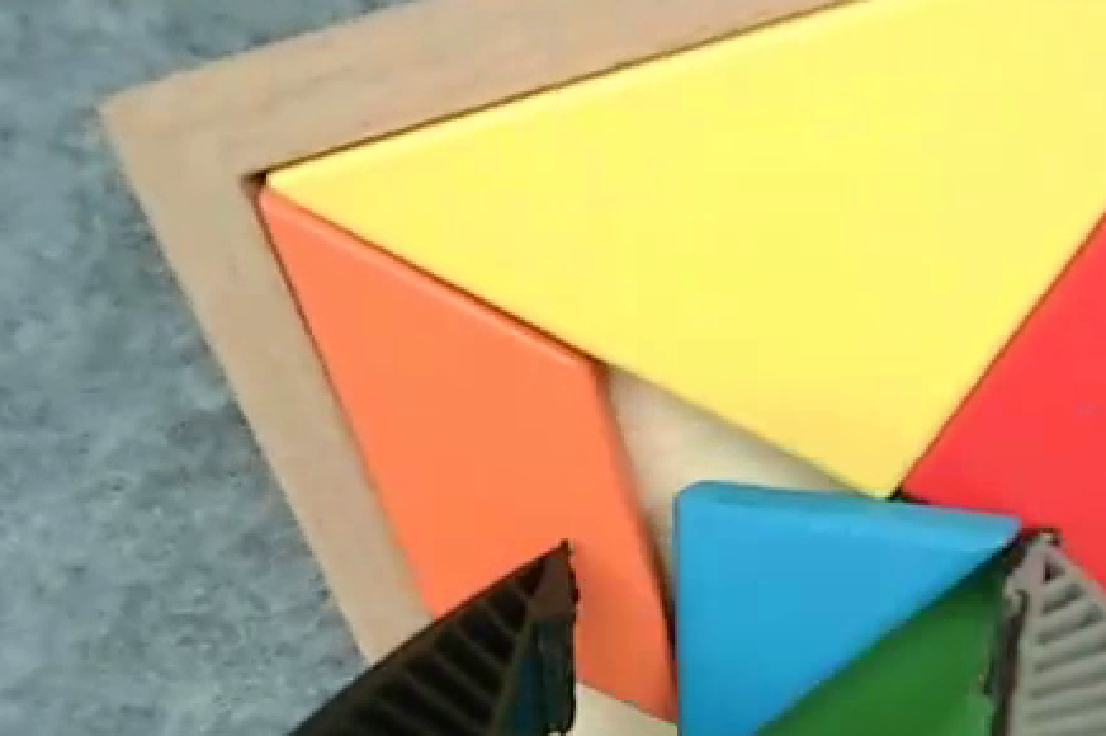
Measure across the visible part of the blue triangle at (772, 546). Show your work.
Actual size ≈ 2.2 cm
Edge pixels: (724, 482), (855, 657)
Apparent size = √((855 − 724)² + (657 − 482)²) = 219 px
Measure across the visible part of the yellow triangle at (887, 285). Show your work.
Actual size ≈ 4.2 cm
Edge pixels: (809, 16), (932, 438)
Apparent size = √((932 − 809)² + (438 − 16)²) = 440 px
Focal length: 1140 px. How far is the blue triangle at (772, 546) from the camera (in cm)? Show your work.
Distance from the camera = focal length × actual size / apparent size = 1140 × 2.2 / 219 = 11.5 cm
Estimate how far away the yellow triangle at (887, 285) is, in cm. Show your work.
Distance from the camera = focal length × actual size / apparent size = 1140 × 4.2 / 440 = 10.9 cm
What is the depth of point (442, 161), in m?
0.104
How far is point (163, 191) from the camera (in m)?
0.107
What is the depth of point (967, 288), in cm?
10.7
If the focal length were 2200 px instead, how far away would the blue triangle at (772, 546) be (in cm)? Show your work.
Distance from the camera = focal length × actual size / apparent size = 2200 × 2.2 / 219 = 22.1 cm
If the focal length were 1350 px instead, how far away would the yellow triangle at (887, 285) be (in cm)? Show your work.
Distance from the camera = focal length × actual size / apparent size = 1350 × 4.2 / 440 = 12.9 cm
